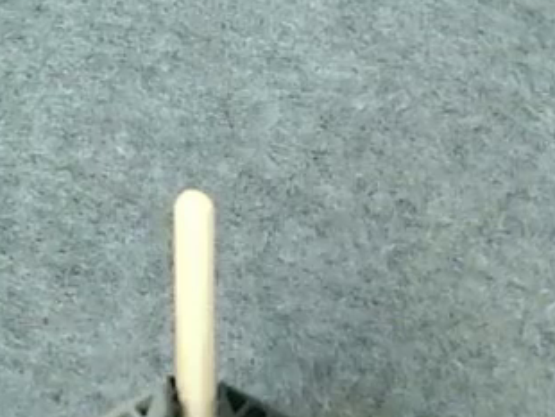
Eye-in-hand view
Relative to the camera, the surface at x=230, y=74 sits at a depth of 26.5 cm.
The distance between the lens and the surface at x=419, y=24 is 29.5 cm.
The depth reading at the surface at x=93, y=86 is 25.1 cm.
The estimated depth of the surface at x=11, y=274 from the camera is 21.2 cm.
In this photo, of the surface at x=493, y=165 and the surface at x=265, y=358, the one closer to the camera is the surface at x=265, y=358.
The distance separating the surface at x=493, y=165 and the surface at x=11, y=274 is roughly 15.4 cm.
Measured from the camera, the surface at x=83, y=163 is 23.5 cm away.
